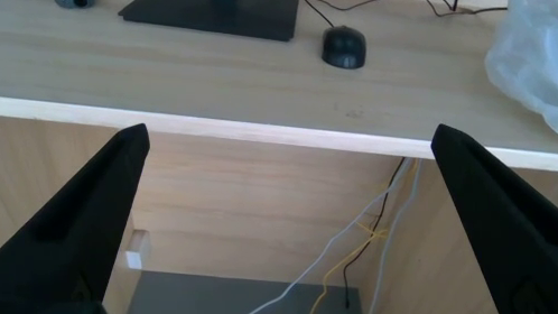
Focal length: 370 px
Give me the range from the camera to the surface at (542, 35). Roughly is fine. I'd say 320 mm.
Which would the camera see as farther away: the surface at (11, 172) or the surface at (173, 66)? Farther: the surface at (11, 172)
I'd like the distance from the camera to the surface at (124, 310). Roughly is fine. The depth is 1029 mm.
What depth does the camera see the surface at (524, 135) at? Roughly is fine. Roughly 330 mm.
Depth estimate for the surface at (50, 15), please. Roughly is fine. Approximately 413 mm.
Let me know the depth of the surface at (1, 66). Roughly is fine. Estimated at 320 mm.
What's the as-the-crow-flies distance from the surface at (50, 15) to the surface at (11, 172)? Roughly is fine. My estimate is 219 mm.
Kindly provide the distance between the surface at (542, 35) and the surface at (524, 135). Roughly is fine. Somewhere around 88 mm.
